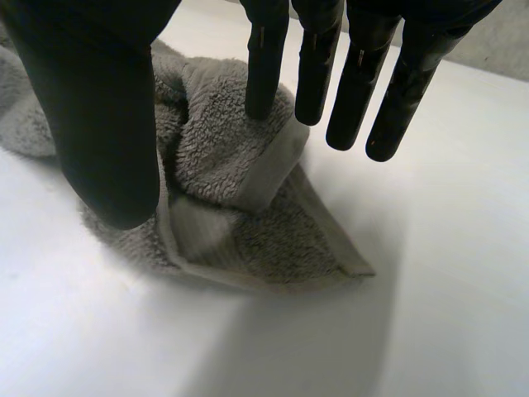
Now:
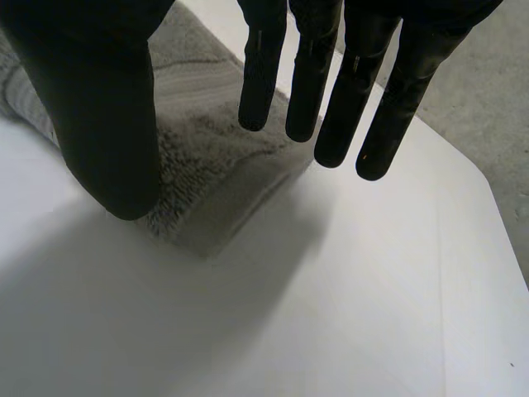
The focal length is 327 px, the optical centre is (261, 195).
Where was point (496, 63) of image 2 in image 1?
out of view
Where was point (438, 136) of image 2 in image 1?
out of view
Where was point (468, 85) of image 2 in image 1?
out of view
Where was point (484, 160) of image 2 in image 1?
out of view
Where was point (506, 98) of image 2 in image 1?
out of view
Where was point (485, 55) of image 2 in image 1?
out of view
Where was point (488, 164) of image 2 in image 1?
out of view
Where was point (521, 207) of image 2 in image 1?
out of view
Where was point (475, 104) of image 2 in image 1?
out of view
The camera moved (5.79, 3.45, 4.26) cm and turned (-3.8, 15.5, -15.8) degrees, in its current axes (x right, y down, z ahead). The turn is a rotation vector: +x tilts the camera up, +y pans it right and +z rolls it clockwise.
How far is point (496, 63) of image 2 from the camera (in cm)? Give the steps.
In image 1: out of view, so can't triangulate
Depth by eye ≈ 51.5 cm
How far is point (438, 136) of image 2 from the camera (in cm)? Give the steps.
In image 1: out of view, so can't triangulate
Depth by eye ≈ 56.8 cm
